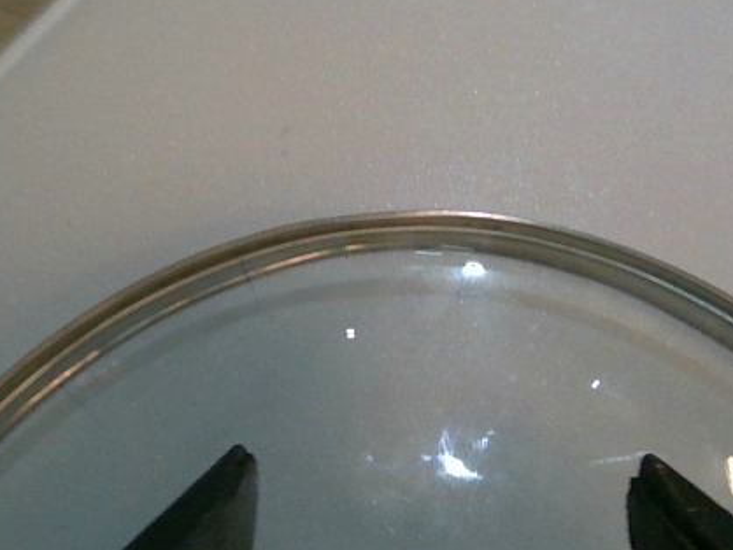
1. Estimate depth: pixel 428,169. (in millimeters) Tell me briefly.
The camera is separated from pixel 428,169 by 194 millimetres.
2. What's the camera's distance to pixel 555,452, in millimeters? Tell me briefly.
From the viewpoint of this photo, pixel 555,452 is 152 millimetres away.
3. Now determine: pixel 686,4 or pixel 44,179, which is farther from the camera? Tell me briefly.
Seen from the camera, of pixel 686,4 and pixel 44,179 the further one is pixel 686,4.
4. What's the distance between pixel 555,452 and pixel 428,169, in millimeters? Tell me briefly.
Going straight from pixel 555,452 to pixel 428,169 covers 84 millimetres.
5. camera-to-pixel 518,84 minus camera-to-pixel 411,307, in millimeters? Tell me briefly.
From the camera, pixel 518,84 is more distant than pixel 411,307 by 41 millimetres.
